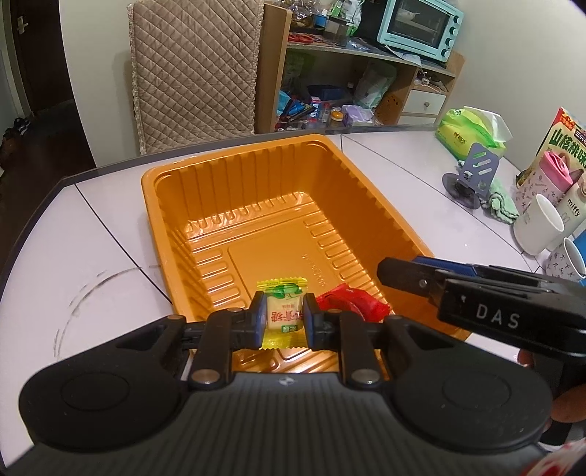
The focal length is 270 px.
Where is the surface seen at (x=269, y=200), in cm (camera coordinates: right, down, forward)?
(-2.0, -3.8, 32.7)

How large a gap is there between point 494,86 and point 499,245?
3.219 feet

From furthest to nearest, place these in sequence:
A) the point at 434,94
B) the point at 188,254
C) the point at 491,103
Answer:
the point at 434,94 > the point at 491,103 > the point at 188,254

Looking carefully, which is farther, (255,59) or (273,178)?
(255,59)

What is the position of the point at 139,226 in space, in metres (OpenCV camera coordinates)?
(-0.168, -0.006, 0.280)

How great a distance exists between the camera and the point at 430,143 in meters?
0.51

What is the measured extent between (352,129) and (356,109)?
0.67 meters

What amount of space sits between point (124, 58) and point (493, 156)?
1.21 meters

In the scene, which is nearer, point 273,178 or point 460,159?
point 273,178

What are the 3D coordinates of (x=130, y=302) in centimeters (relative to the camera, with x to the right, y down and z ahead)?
(-15.1, 6.8, 22.6)

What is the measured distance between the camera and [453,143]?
1.591ft

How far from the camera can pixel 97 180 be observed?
1.028 ft

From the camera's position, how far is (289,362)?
21.6 cm

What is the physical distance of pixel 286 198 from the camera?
33.4cm

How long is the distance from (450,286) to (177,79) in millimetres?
936

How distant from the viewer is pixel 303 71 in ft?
3.67

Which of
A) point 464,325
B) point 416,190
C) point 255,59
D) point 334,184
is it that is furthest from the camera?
point 255,59

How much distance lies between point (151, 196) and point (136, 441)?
0.717ft

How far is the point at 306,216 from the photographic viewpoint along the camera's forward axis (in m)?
0.32

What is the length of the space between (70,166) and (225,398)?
80.96 inches

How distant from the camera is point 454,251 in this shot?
0.33 meters

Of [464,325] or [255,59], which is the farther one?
[255,59]

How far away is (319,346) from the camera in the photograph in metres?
0.10
